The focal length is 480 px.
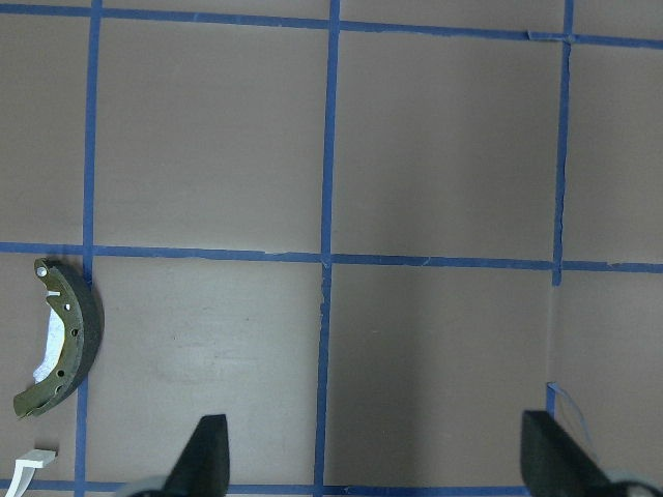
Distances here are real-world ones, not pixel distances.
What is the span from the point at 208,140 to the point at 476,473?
0.443m

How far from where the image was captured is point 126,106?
484mm

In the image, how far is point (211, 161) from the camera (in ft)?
1.602

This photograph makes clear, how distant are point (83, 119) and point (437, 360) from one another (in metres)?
0.436

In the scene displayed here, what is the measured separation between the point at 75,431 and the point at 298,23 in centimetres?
47.3

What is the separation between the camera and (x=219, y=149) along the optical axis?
1.602ft

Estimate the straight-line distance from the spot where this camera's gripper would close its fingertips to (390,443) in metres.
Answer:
0.370

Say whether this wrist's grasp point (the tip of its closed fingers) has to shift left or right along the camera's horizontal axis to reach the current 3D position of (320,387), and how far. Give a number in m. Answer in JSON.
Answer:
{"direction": "left", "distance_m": 0.026}

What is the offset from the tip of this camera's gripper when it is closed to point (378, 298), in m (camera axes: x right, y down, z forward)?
(0.033, -0.007, 0.337)

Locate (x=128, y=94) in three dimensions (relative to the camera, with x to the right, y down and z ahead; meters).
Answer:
(-0.207, -0.157, 0.484)

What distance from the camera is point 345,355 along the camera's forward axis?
49.6 centimetres

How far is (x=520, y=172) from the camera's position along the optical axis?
502 mm

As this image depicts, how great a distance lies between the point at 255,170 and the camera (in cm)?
49.0

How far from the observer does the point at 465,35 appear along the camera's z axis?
498mm

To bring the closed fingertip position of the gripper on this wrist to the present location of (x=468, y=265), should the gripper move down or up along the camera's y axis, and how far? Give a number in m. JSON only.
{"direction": "up", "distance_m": 0.042}

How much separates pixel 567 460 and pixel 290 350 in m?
0.394

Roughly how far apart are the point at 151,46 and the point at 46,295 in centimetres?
27.3

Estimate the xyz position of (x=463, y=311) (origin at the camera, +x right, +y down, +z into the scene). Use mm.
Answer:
(135, 63, 501)

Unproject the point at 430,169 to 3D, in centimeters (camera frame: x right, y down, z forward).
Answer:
(10.0, -8.4, 49.8)

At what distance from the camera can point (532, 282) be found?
0.504 m

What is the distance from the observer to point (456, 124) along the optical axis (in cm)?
49.9

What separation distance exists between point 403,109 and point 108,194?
1.025 ft
